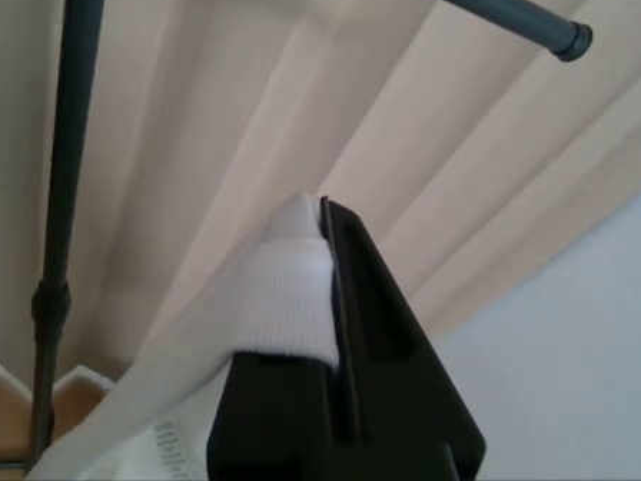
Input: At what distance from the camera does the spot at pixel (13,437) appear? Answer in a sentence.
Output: Its depth is about 36 inches.
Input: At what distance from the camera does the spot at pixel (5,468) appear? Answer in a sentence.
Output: Its depth is about 34 inches.
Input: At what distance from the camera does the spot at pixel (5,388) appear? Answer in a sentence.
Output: Its depth is about 38 inches.
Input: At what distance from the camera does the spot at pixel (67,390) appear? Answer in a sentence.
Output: Its depth is about 40 inches.
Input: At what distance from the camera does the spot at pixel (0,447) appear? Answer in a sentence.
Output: Its depth is about 35 inches.
